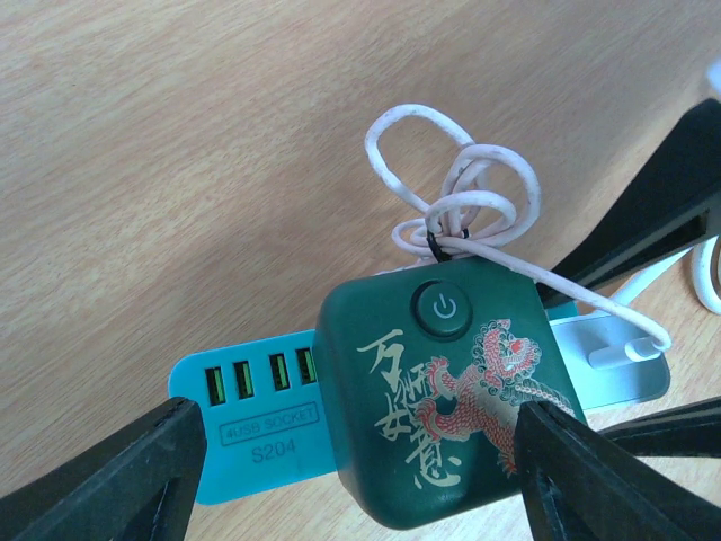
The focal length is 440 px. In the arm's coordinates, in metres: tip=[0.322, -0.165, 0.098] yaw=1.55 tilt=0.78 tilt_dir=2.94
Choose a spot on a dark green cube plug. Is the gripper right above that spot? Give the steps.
Dark green cube plug: pixel (432, 354)
Going straight down, the gripper lands at: (359, 423)
Error right in the picture ≈ 0.017 m
Error up in the picture ≈ 0.015 m
Picture right, in the arm's axes = (cos(yaw), sin(yaw)) = (cos(1.55), sin(1.55)) = (0.021, 1.000)
Picture up, in the arm's axes = (-sin(yaw), cos(yaw)) = (-1.000, 0.021)
Move = error right × picture right + error up × picture up = 0.017 × (0.021, 1.000) + 0.015 × (-1.000, 0.021) = (-0.015, 0.017) m
New position = tip + move = (0.322, -0.165) + (-0.015, 0.017) = (0.307, -0.148) m
Distance to move = √((-0.015)² + 0.017²) = 0.023 m
Lined up (within 0.02 m)? 0.023 ≥ 0.02, so no
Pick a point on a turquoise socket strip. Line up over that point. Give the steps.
Turquoise socket strip: pixel (256, 391)
Going straight down, the gripper lands at: (359, 423)
Error right in the picture ≈ -0.025 m
Error up in the picture ≈ 0.008 m
Picture right, in the arm's axes = (cos(yaw), sin(yaw)) = (cos(1.55), sin(1.55)) = (0.021, 1.000)
Picture up, in the arm's axes = (-sin(yaw), cos(yaw)) = (-1.000, 0.021)
Move = error right × picture right + error up × picture up = -0.025 × (0.021, 1.000) + 0.008 × (-1.000, 0.021) = (-0.009, -0.025) m
New position = tip + move = (0.322, -0.165) + (-0.009, -0.025) = (0.313, -0.190) m
Distance to move = √((-0.009)² + (-0.025)²) = 0.027 m
Already lined up (within 0.02 m)? 0.027 ≥ 0.02, so no
